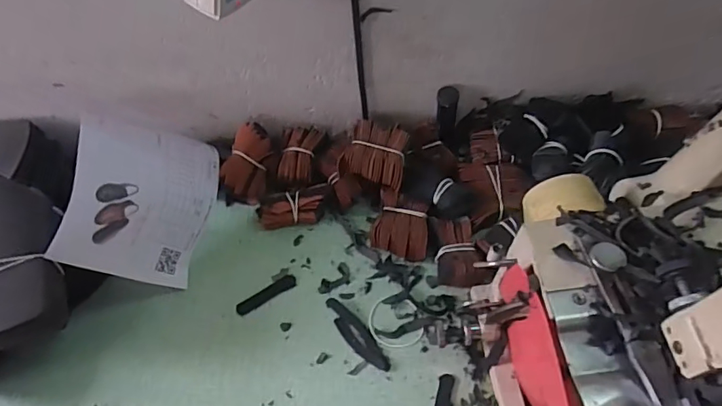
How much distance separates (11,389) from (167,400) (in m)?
0.148

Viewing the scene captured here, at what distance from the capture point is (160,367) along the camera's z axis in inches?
18.90

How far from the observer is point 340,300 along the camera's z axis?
1.679 ft

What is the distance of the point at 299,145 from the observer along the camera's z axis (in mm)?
566

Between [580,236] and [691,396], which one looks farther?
[580,236]

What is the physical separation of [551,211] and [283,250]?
280 mm

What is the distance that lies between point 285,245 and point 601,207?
314 mm

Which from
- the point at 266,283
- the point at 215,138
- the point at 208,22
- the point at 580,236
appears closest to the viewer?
the point at 580,236

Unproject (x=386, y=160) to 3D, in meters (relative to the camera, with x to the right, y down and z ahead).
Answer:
(0.028, -0.045, 0.533)

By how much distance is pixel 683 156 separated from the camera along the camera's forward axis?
1.326ft

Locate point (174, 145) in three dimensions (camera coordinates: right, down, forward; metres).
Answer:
(-0.198, -0.061, 0.530)

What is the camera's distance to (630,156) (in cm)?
54.1

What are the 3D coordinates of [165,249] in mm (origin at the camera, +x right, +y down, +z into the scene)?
(-197, 47, 505)

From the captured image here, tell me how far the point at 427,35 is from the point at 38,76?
385 mm

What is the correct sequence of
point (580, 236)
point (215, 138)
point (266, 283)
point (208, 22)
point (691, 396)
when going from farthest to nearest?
point (215, 138), point (266, 283), point (208, 22), point (580, 236), point (691, 396)

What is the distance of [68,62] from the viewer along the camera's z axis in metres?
0.482

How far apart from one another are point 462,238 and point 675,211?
0.192 m

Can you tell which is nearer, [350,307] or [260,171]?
[350,307]

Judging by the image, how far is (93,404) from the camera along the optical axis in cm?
46.1

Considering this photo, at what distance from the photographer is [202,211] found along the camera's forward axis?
53.2cm

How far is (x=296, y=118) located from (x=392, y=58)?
13.5cm

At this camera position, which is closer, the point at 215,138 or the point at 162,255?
the point at 162,255

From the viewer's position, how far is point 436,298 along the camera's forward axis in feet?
1.665
